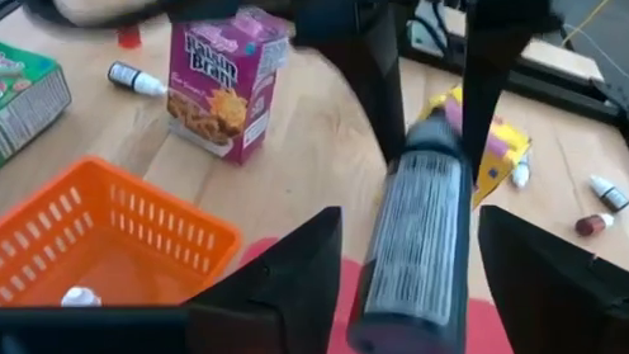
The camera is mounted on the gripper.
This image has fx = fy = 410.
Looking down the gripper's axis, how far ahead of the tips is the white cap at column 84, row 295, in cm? It's 7.6 cm.
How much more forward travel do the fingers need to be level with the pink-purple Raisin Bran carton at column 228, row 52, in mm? Something like 177 mm.
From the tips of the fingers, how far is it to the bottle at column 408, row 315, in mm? Something like 25 mm.
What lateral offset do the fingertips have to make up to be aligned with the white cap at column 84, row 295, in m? 0.160 m to the left.
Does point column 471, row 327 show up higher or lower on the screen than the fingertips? In the photo, point column 471, row 327 appears lower than the fingertips.
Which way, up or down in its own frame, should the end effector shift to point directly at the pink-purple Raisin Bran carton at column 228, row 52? You'd move up.
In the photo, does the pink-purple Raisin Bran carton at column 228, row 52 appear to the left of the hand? Yep
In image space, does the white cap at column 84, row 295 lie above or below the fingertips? In the camera image, the white cap at column 84, row 295 is below the fingertips.
